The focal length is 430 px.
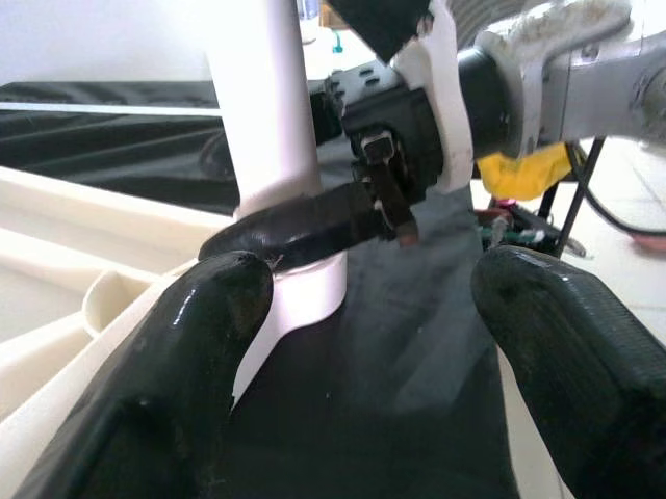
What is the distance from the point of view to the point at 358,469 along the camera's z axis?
6.64 inches

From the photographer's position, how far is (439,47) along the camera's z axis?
14.5cm

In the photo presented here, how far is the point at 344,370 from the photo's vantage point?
0.205 m

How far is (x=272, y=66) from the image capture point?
6.37 inches

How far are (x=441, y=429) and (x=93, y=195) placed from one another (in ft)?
0.797

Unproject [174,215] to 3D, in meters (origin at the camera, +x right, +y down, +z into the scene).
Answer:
(-0.093, -0.018, 0.244)

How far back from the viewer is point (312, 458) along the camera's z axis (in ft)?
0.567

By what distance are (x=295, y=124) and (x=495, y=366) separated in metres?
0.146

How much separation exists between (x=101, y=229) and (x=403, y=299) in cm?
19.9

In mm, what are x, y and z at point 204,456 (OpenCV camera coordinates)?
(-21, 34, 67)

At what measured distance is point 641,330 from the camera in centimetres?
6.3

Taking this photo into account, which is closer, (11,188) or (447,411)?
(447,411)

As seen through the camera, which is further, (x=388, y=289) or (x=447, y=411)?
(x=388, y=289)

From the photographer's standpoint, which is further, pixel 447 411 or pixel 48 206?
pixel 48 206

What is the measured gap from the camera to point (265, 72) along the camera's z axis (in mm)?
162

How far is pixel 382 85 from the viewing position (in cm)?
15.7

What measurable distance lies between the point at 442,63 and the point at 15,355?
0.205 meters

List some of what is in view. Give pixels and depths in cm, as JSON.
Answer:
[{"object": "leg", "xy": [265, 104], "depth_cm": 16.8}]
